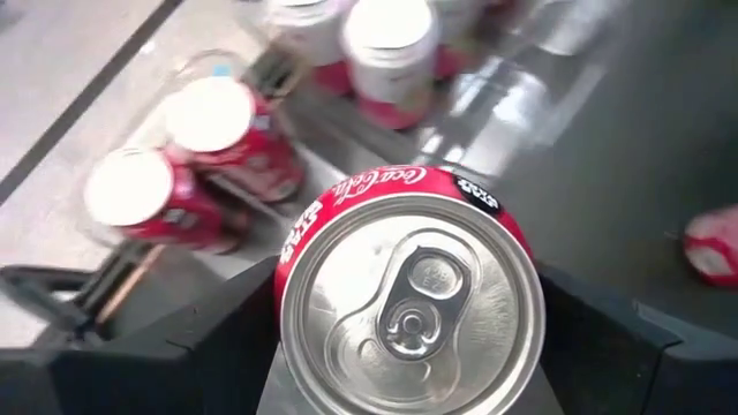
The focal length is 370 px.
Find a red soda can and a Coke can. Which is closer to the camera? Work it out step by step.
Red soda can: pixel (710, 234), depth ≈ 28.5 cm
Coke can: pixel (147, 201), depth ≈ 24.1 cm
Comparison: 24.1 < 28.5
Answer: Coke can
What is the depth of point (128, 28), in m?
1.389
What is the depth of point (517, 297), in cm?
7.7
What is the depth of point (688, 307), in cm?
31.1
